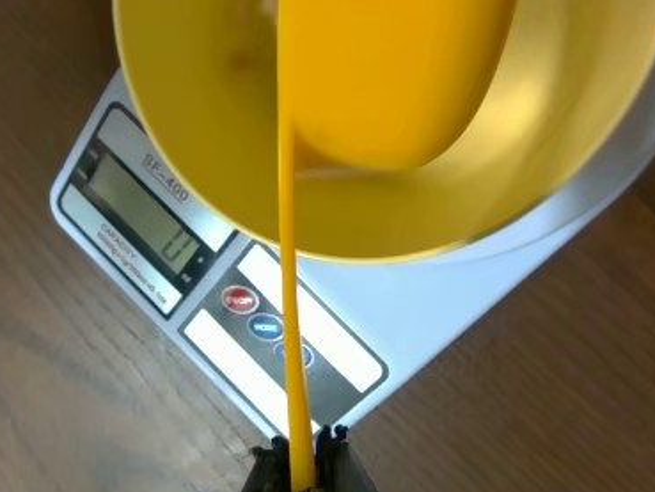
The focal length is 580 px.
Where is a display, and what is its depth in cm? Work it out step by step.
Pixel: (114, 187)
Edge pixels: (96, 169), (189, 260)
Apparent size = √((189 − 96)² + (260 − 169)²) = 130 px
True size ≈ 5.1 cm
Depth = focal length × true size ÷ apparent size = 580 × 5.1 ÷ 130 = 22.8 cm
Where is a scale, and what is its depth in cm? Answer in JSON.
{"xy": [384, 313], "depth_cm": 19.6}
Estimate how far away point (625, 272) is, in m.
0.191
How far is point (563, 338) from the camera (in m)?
0.202
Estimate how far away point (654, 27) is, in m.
0.104
